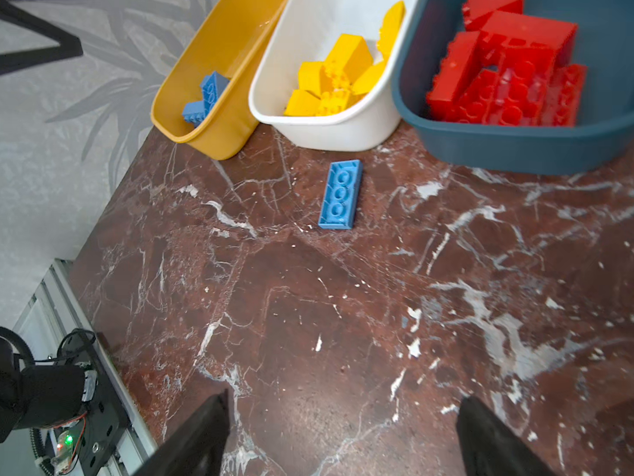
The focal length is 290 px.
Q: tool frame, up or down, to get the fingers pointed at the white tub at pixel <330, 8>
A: up
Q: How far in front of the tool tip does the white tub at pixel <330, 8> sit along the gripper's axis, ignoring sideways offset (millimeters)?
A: 391 millimeters
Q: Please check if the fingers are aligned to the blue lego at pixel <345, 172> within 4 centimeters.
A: yes
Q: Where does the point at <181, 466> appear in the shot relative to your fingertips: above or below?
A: below
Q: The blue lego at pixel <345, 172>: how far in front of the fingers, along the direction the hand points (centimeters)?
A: 22.3 centimeters
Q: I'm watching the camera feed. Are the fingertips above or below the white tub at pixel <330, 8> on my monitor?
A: below
